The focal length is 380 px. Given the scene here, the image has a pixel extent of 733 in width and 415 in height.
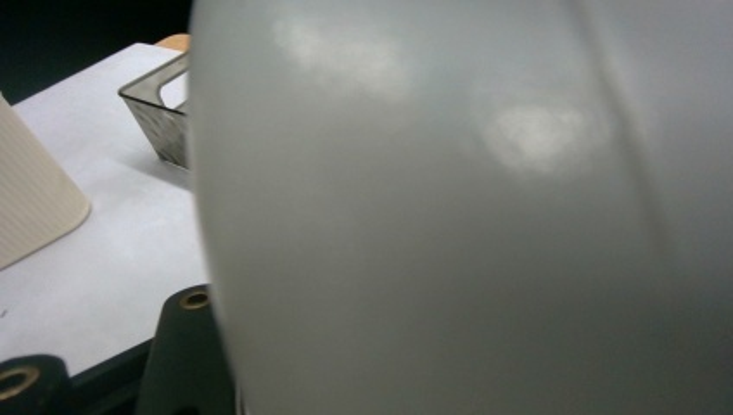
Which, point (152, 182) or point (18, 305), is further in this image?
point (152, 182)

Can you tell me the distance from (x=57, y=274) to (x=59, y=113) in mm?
264

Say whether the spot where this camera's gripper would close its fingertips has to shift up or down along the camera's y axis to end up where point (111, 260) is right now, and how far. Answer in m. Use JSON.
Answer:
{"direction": "down", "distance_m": 0.036}

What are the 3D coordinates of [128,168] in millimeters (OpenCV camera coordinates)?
(-239, -39, 377)

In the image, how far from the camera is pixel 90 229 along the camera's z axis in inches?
12.72

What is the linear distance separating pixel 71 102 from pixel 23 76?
0.26 m

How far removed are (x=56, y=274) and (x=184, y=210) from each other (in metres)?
0.10

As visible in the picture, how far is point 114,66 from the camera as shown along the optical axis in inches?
20.93

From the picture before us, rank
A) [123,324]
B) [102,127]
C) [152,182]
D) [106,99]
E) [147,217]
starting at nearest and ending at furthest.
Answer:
[123,324] → [147,217] → [152,182] → [102,127] → [106,99]

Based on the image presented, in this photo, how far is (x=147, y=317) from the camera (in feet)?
0.87

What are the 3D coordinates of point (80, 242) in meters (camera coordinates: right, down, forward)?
(-0.240, 0.030, 0.314)

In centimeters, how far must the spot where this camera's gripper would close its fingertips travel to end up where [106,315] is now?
25.8

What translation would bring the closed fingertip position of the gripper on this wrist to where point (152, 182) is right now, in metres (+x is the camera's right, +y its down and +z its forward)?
(-0.214, -0.030, 0.248)

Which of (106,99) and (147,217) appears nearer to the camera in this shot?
(147,217)

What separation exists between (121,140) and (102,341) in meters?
0.24

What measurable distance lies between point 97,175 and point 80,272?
4.77 inches

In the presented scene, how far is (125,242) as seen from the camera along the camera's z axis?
31.2 cm

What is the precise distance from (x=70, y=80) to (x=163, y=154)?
0.891 ft

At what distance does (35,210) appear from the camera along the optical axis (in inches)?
11.58

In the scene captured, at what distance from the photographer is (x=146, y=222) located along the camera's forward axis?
1.071 feet

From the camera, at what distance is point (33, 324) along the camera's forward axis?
0.872 feet

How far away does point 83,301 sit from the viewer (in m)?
0.28

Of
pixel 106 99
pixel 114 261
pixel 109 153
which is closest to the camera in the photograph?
pixel 114 261

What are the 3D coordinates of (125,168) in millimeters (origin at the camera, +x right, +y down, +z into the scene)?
(-243, -39, 377)

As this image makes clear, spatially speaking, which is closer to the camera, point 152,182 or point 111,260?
point 111,260

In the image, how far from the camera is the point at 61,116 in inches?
17.66
